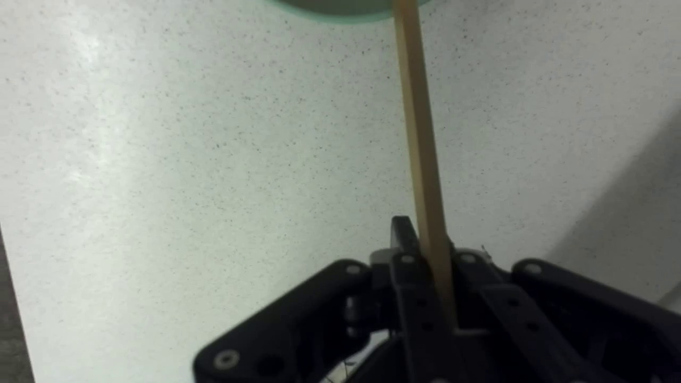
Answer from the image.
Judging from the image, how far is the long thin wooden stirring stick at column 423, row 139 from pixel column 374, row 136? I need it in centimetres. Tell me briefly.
I'd say 20.1 centimeters.

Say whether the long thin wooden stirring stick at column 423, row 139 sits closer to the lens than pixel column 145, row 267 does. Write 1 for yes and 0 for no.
1

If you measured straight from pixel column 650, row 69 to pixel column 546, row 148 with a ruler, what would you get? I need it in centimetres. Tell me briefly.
10.7 centimeters

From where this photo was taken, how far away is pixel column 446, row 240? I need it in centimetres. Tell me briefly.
Depth: 13.2 centimeters.

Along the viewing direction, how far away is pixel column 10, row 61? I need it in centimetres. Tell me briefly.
I'd estimate 25.9 centimeters.

